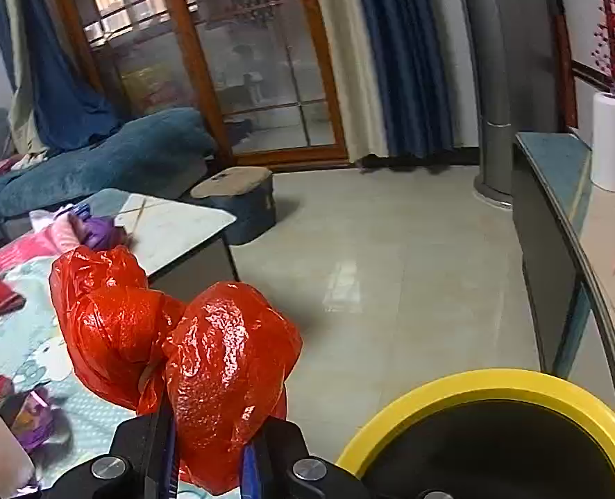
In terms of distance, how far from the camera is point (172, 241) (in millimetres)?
920

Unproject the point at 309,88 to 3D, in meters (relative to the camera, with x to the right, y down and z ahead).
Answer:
(0.047, -0.925, 2.341)

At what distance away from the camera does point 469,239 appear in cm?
152.0

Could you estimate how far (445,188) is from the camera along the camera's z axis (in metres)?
1.908

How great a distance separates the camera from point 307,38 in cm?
218.6

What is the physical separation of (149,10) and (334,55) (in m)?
1.304

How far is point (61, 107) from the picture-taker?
7.374 feet

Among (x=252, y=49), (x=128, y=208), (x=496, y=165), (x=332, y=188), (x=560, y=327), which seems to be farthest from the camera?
(x=252, y=49)

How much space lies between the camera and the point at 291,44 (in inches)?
87.95

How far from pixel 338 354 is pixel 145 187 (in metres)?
1.242

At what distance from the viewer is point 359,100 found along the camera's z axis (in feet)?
6.564

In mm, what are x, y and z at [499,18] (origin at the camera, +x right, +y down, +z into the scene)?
(774, -861, 1321)

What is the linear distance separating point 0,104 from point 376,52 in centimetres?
287.2

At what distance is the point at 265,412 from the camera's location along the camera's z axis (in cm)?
9.1

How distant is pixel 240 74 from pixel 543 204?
6.689 ft

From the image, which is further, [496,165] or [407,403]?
[496,165]

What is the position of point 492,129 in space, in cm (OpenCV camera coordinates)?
(78.8, -49.4, 160.7)

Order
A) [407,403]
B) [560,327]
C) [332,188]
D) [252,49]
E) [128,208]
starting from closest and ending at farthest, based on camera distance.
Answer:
[407,403]
[560,327]
[128,208]
[332,188]
[252,49]

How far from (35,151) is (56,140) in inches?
6.90

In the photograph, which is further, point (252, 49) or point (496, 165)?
point (252, 49)

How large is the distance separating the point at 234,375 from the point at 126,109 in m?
2.995

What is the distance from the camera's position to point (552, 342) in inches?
30.39

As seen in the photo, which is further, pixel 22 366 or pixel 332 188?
pixel 332 188
